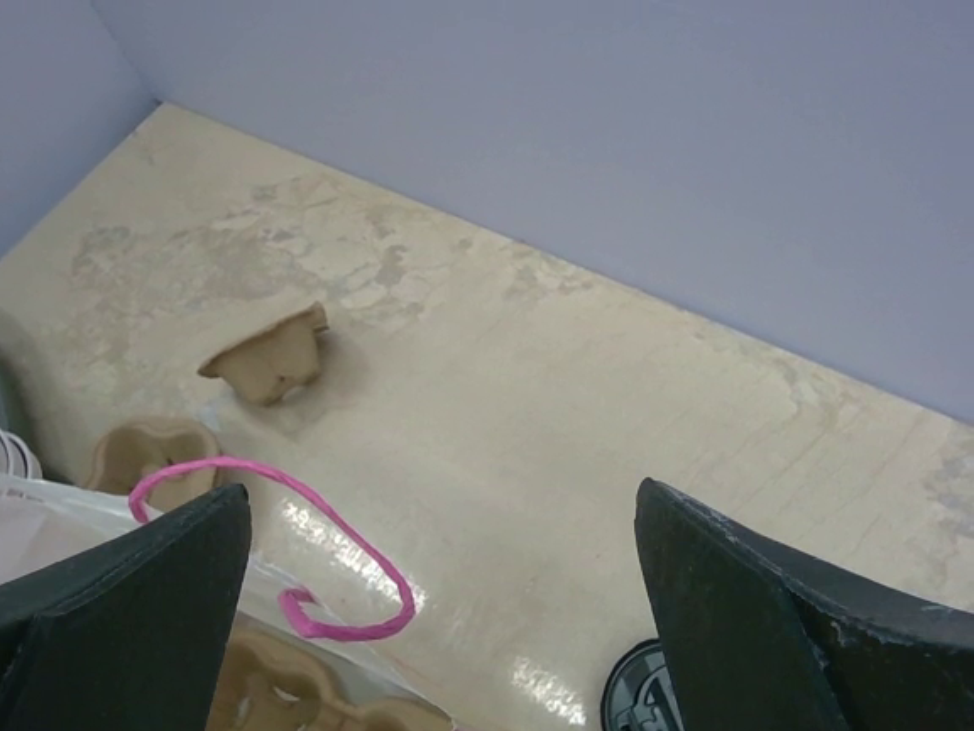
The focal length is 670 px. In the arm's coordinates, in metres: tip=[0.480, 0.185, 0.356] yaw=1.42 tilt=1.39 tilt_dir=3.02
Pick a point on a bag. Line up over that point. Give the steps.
Bag: pixel (318, 728)
Spot straight below the gripper: (525, 691)
Error right in the picture ≈ -0.131 m
Error up in the picture ≈ -0.024 m
Picture right, in the arm's axes = (cos(yaw), sin(yaw)) = (cos(1.42), sin(1.42)) = (0.150, 0.989)
Picture up, in the arm's axes = (-sin(yaw), cos(yaw)) = (-0.989, 0.150)
Move = error right · picture right + error up · picture up = -0.131 · (0.150, 0.989) + (-0.024) · (-0.989, 0.150) = (0.004, -0.133) m
Goal = tip + move = (0.480, 0.185) + (0.004, -0.133) = (0.484, 0.052) m
Length of the move = √(0.004² + (-0.133)²) = 0.133 m
Lined up before moving (within 0.02 m)? 0.133 ≥ 0.02, so no
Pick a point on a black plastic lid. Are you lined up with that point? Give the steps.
Black plastic lid: pixel (641, 714)
Spot straight below the gripper: (525, 691)
Error right in the picture ≈ 0.071 m
Error up in the picture ≈ -0.017 m
Picture right, in the arm's axes = (cos(yaw), sin(yaw)) = (cos(1.42), sin(1.42)) = (0.150, 0.989)
Picture up, in the arm's axes = (-sin(yaw), cos(yaw)) = (-0.989, 0.150)
Move = error right · picture right + error up · picture up = 0.071 · (0.150, 0.989) + (-0.017) · (-0.989, 0.150) = (0.027, 0.068) m
Goal = tip + move = (0.480, 0.185) + (0.027, 0.068) = (0.507, 0.253) m
Length of the move = √(0.027² + 0.068²) = 0.073 m
Lined up (within 0.02 m)? 0.073 ≥ 0.02, so no
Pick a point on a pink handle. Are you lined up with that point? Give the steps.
Pink handle: pixel (291, 599)
Spot straight below the gripper: (525, 691)
Error right in the picture ≈ -0.053 m
Error up in the picture ≈ -0.008 m (measured parallel to the ground, though from here the point appears above the landing spot)
Picture right, in the arm's axes = (cos(yaw), sin(yaw)) = (cos(1.42), sin(1.42)) = (0.150, 0.989)
Picture up, in the arm's axes = (-sin(yaw), cos(yaw)) = (-0.989, 0.150)
Move = error right · picture right + error up · picture up = -0.053 · (0.150, 0.989) + (-0.008) · (-0.989, 0.150) = (0.000, -0.054) m
Goal = tip + move = (0.480, 0.185) + (0.000, -0.054) = (0.480, 0.131) m
Length of the move = √(0.000² + (-0.054)²) = 0.054 m
Lined up (within 0.02 m)? 0.054 ≥ 0.02, so no
